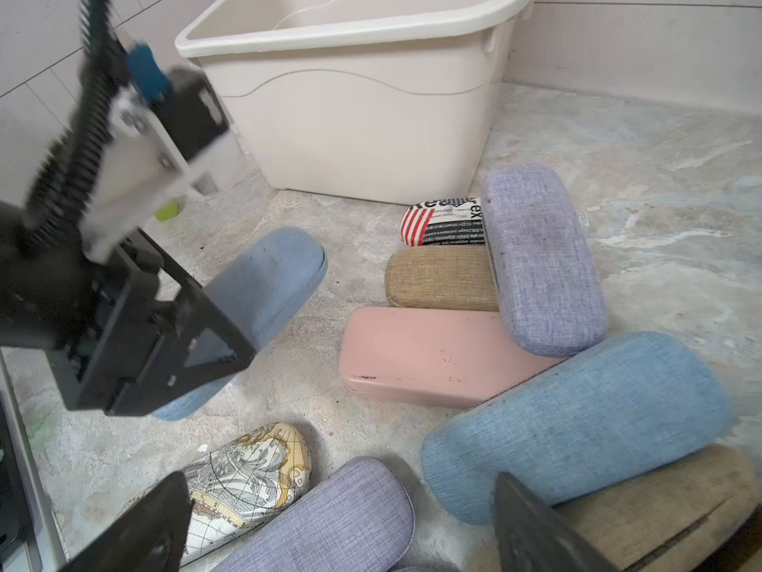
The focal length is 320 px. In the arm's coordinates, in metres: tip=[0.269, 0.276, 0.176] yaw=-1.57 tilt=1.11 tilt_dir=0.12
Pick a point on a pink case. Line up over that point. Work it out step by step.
Pink case: pixel (427, 356)
Where the gripper would land: (388, 526)
Error right in the picture ≈ 0.039 m
Error up in the picture ≈ 0.102 m
Picture right, in the arm's axes = (cos(yaw), sin(yaw)) = (cos(-1.57), sin(-1.57)) = (0.001, -1.000)
Picture up, in the arm's axes = (-sin(yaw), cos(yaw)) = (1.000, 0.001)
Move = error right * picture right + error up * picture up = 0.039 * (0.001, -1.000) + 0.102 * (1.000, 0.001) = (0.102, -0.039) m
Goal = tip + move = (0.269, 0.276) + (0.102, -0.039) = (0.371, 0.237) m
Length of the move = sqrt(0.102^2 + (-0.039)^2) = 0.109 m
Lined up already (within 0.02 m)? 0.109 >= 0.02, so no
